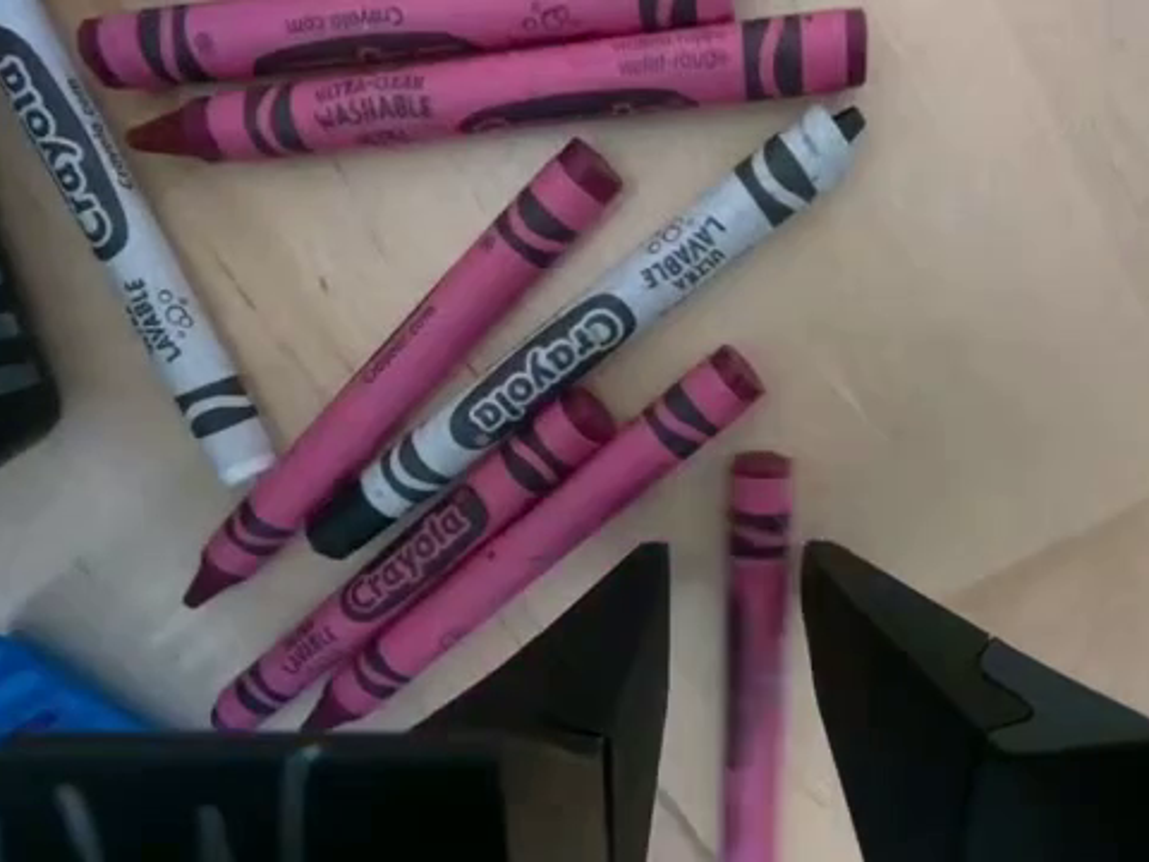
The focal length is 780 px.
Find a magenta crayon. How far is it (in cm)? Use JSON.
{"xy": [798, 56], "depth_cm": 8.5}
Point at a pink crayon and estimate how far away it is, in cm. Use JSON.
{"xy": [712, 396], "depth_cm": 9.8}
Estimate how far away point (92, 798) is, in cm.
3.5
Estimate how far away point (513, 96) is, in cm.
8.9
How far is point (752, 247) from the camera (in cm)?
9.8
